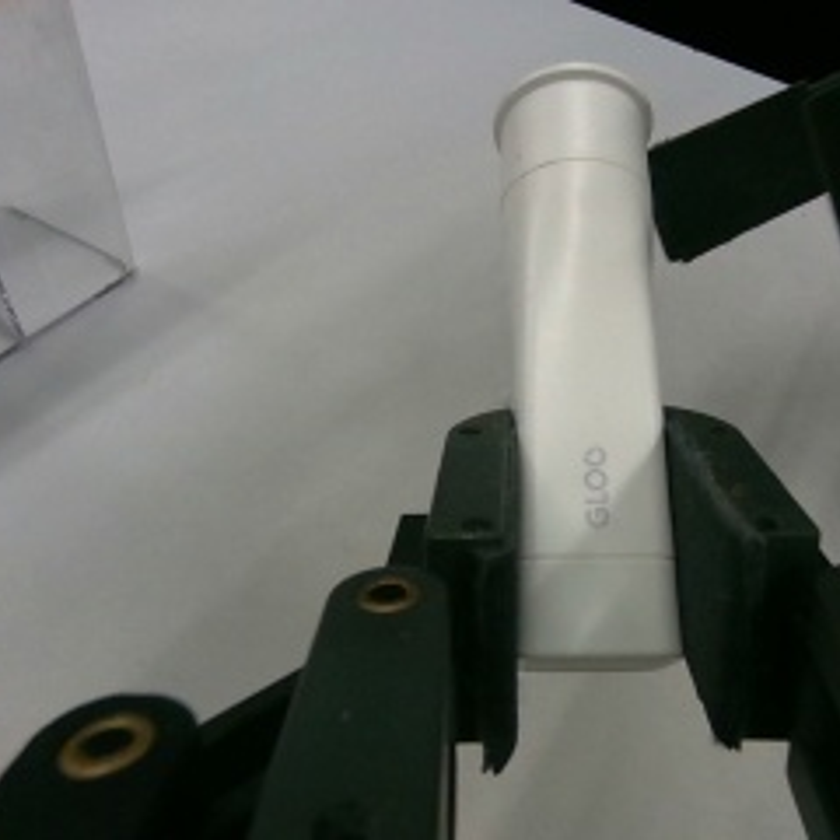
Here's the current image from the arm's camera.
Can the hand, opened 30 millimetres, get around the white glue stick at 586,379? yes
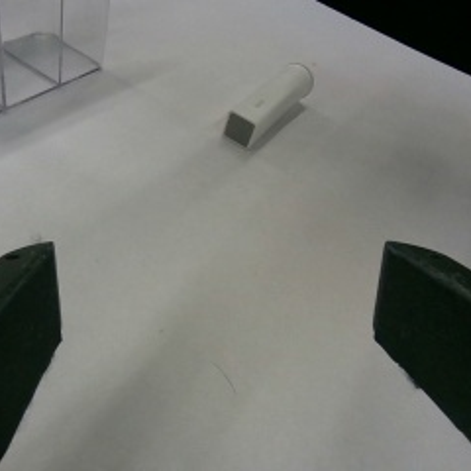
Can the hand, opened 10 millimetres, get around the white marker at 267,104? no
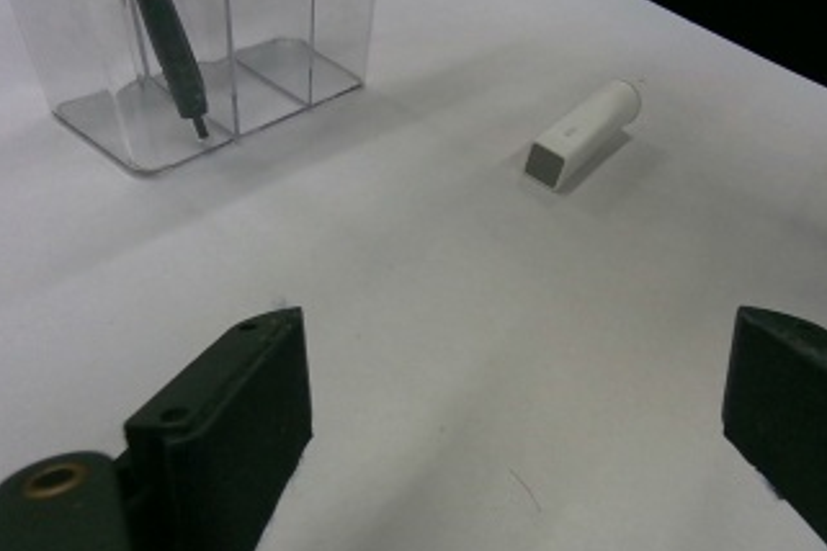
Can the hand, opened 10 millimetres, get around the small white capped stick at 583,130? no
